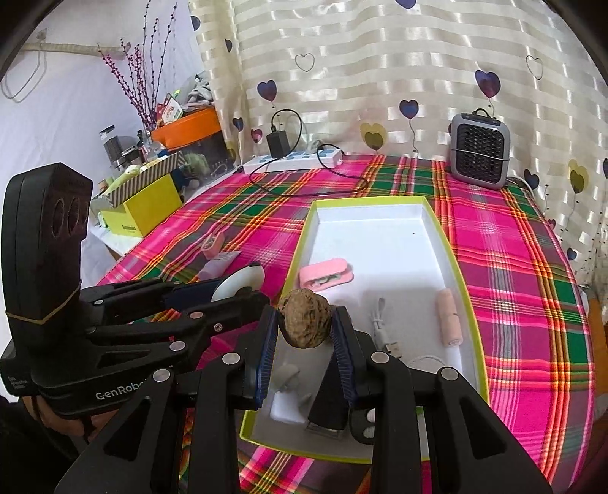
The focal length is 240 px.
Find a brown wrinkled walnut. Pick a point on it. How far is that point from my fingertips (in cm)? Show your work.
Where the fingertips would meet: pixel (303, 320), depth ~ 12.9 cm
Brown wrinkled walnut: pixel (307, 314), depth ~ 11.2 cm
Ahead = object depth - fingertip depth = 11.2 - 12.9 = -1.7 cm
Right of the fingertips ~ 0.1 cm
Down from the fingertips ~ -0.8 cm
Total distance = sqrt(ahead**2 + right**2 + down**2) = sqrt((-1.7)**2 + 0.1**2 + (-0.8)**2) = 1.9 cm
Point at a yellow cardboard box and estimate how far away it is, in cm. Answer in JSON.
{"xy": [152, 205], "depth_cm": 45.6}
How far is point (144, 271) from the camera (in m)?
0.34
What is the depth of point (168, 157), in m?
0.46
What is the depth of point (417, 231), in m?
0.27
